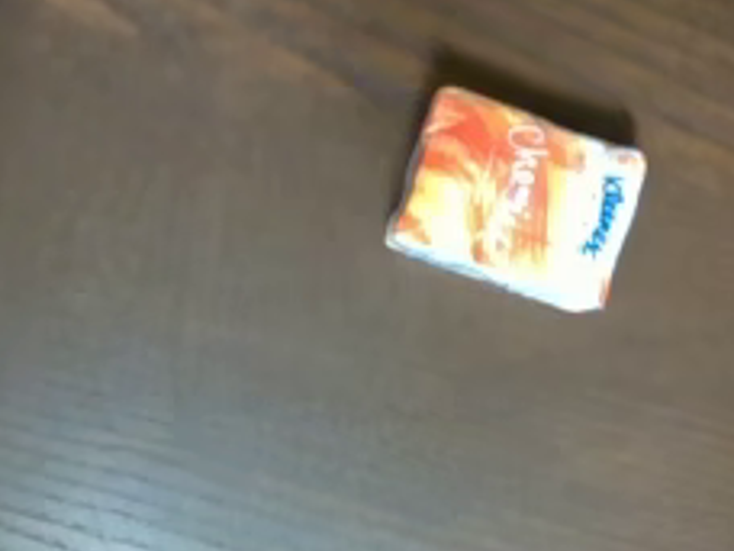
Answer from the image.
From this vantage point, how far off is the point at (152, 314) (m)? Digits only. 0.359
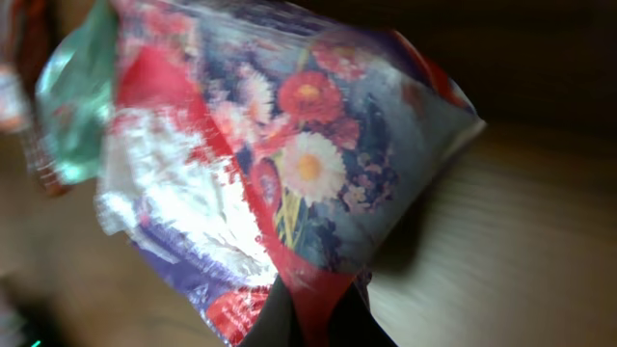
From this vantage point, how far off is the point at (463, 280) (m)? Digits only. 0.136
